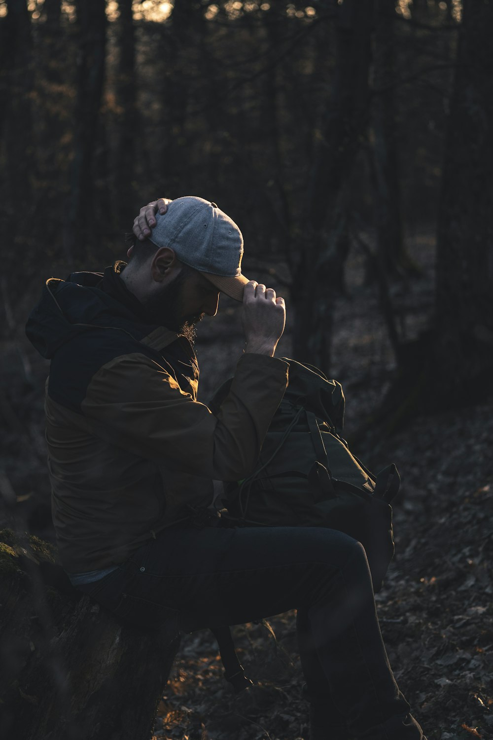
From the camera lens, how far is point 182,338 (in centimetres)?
295

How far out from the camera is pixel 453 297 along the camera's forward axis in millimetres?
7492

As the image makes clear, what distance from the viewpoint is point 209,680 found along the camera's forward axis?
449 centimetres

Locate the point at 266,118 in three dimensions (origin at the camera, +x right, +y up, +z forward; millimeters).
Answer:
(516, 6347, 17812)

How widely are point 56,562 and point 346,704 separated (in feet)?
4.96

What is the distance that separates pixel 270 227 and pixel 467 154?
2.26 m

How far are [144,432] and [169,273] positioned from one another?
69 cm

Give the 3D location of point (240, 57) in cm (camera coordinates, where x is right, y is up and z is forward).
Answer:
(-12, 631, 1430)

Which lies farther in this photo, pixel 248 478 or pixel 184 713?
pixel 184 713

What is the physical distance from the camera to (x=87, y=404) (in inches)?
101

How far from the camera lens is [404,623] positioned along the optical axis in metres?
4.36

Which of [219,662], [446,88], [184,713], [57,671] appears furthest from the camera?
[446,88]

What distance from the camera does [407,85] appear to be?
11023 millimetres

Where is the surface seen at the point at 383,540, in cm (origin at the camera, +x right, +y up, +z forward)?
(59, -73, 303)

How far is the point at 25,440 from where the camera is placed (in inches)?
424

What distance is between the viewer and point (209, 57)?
29.1 ft

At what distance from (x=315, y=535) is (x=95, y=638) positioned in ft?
3.27

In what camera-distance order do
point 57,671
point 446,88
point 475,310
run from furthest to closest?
1. point 446,88
2. point 475,310
3. point 57,671

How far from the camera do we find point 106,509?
2.72 m

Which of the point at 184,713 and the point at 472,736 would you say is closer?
the point at 472,736

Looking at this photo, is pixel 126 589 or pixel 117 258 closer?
pixel 126 589

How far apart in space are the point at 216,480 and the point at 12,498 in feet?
2.90

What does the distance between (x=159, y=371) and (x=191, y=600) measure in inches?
36.4
